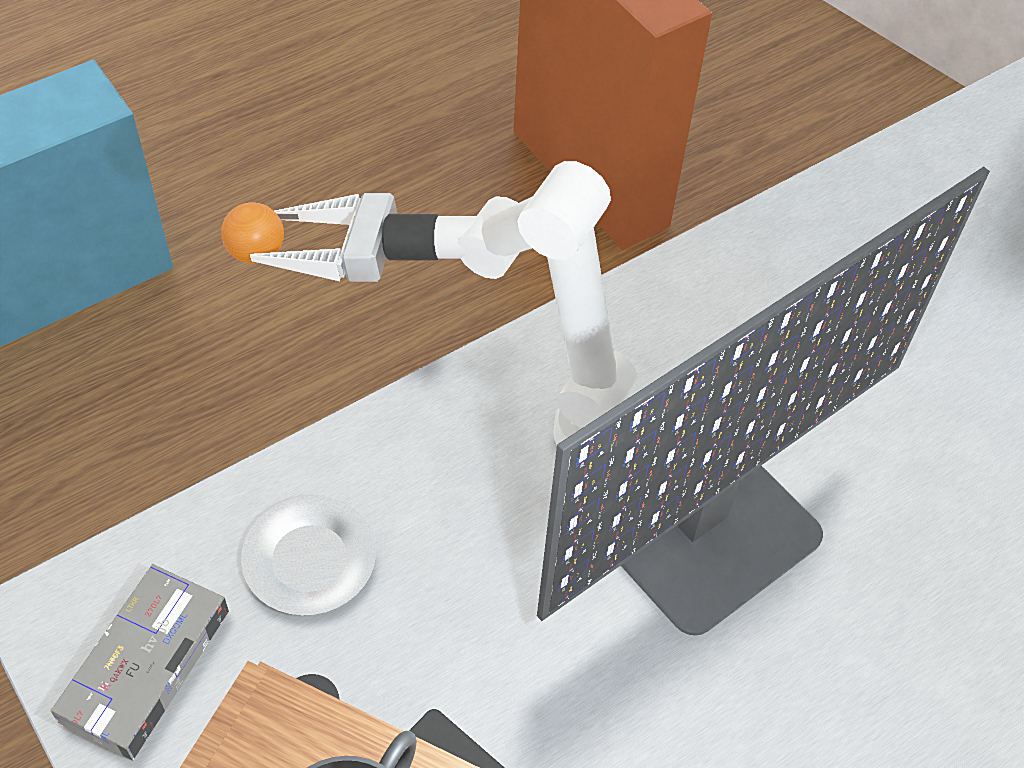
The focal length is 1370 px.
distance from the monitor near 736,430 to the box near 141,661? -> Looks like 0.66 m.
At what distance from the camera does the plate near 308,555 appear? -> 1.55 m, roughly.
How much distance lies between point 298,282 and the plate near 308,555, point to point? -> It comes to 1.32 m.
